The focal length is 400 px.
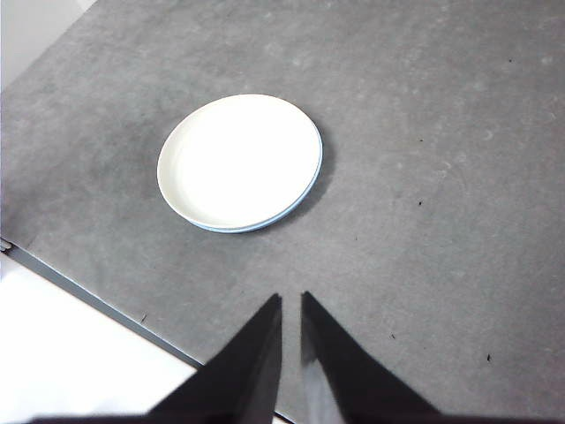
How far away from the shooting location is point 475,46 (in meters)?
0.534

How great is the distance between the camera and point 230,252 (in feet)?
1.508

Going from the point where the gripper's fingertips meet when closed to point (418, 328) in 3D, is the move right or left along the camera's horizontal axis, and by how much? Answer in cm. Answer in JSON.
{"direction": "right", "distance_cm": 11.9}

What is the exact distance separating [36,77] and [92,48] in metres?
0.113

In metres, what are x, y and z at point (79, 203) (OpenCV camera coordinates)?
(-0.288, -0.010, 0.548)

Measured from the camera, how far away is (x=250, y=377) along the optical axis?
7.6 cm

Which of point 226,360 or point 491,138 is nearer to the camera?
point 226,360

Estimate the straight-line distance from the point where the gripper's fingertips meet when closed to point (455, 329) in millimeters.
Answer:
298

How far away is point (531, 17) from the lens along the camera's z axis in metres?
0.540

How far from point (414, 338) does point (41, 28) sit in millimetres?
837

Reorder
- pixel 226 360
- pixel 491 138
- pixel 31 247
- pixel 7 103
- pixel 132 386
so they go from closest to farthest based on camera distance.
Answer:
pixel 226 360
pixel 132 386
pixel 491 138
pixel 31 247
pixel 7 103

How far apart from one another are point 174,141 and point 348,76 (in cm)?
25.5

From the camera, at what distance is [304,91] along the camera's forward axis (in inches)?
22.17

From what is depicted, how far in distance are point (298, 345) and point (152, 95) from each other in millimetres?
455

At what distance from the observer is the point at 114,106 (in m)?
0.636

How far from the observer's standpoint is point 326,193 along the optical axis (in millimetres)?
471

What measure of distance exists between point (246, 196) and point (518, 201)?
0.296m

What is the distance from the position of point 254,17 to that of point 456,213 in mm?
478

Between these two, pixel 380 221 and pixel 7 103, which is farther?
pixel 7 103

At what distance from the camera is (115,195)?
0.542 meters

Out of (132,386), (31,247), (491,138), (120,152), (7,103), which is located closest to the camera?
(132,386)

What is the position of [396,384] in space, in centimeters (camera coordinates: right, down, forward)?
(2.0, 3.2, 7.4)

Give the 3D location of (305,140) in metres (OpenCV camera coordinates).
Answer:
(0.020, -0.086, 0.485)

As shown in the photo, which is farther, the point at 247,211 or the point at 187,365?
the point at 247,211

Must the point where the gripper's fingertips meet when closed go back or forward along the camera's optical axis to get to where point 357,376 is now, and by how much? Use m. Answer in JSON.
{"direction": "back", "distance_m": 0.047}

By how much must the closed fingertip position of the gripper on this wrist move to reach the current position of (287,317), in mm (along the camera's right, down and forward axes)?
(-3, 79, 283)

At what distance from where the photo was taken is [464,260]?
1.302 feet
